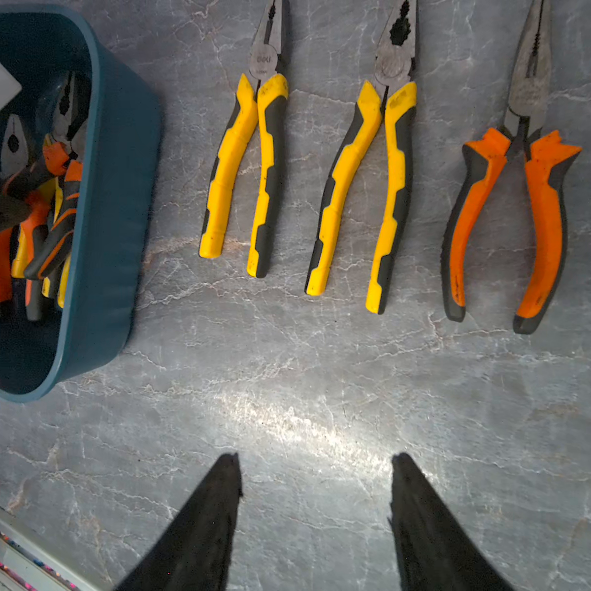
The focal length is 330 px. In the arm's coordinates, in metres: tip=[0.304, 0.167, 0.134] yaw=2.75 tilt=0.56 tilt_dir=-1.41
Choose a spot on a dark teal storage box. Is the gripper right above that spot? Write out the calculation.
Dark teal storage box: at (14, 358)
Spot straight below the gripper: (373, 373)
Error right in the image ≈ -0.290 m
Error up in the image ≈ -0.004 m
Image right, in the arm's axes = (cos(yaw), sin(yaw)) = (cos(2.75), sin(2.75)) = (-0.924, 0.382)
Image up, in the arm's axes = (-sin(yaw), cos(yaw)) = (-0.382, -0.924)
Move = error right * image right + error up * image up = -0.290 * (-0.924, 0.382) + (-0.004) * (-0.382, -0.924) = (0.269, -0.107) m
Target = tip + move = (0.304, 0.167) + (0.269, -0.107) = (0.573, 0.060) m
Distance to move = sqrt(0.269^2 + (-0.107)^2) = 0.289 m
Lined up (within 0.02 m)? 0.289 >= 0.02, so no
